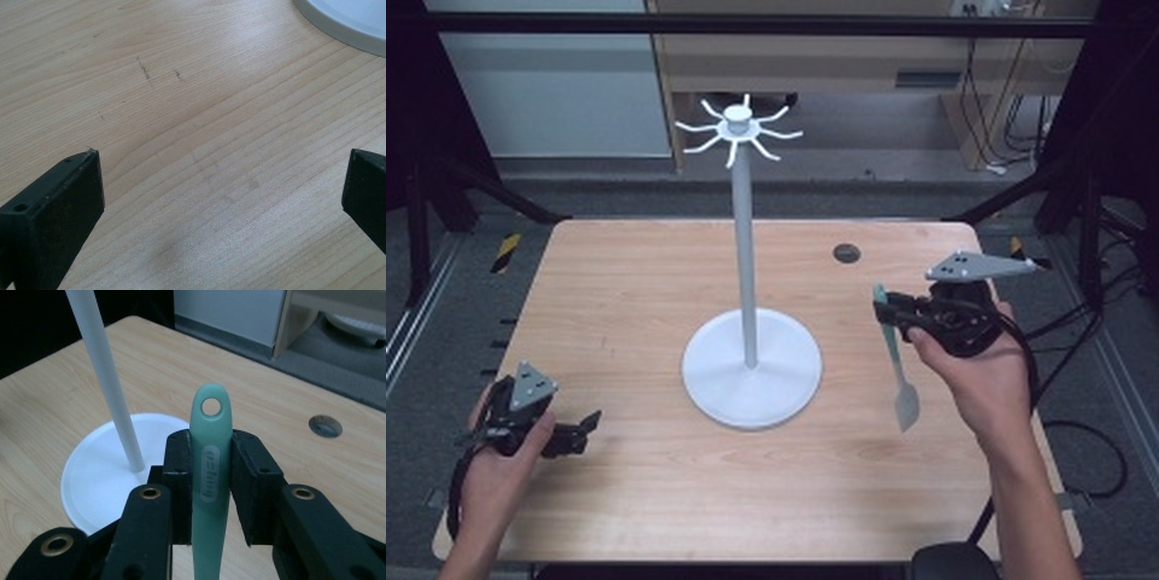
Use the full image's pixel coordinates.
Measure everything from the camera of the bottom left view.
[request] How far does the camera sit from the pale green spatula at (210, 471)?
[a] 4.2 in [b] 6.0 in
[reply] [a] 4.2 in
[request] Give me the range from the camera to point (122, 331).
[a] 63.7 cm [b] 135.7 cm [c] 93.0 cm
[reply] [a] 63.7 cm
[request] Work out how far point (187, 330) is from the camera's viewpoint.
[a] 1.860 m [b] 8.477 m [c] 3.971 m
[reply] [a] 1.860 m
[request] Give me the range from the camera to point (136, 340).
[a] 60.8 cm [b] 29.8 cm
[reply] [a] 60.8 cm
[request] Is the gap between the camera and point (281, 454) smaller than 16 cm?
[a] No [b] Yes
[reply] [a] No
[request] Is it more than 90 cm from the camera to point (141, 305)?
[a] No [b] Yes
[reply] [b] Yes
